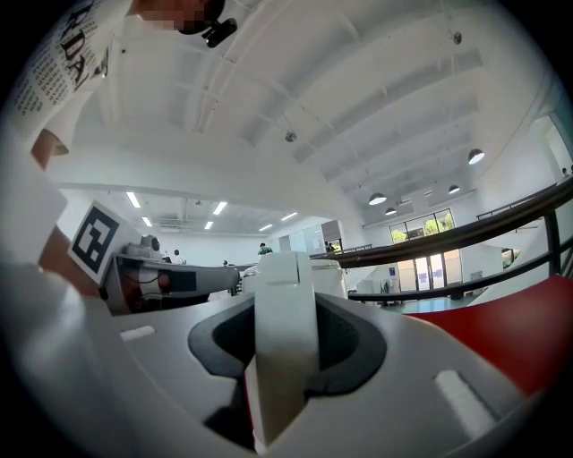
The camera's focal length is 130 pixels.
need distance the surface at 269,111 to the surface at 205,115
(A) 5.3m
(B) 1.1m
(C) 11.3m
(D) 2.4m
B
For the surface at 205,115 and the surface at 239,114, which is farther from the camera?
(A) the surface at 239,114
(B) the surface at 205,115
A
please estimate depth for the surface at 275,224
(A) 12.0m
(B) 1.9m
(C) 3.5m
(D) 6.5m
D
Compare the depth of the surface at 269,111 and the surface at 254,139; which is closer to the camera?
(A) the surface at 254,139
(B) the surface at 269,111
B
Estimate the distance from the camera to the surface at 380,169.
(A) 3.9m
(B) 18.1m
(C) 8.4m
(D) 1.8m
A
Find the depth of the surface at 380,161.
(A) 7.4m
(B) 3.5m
B
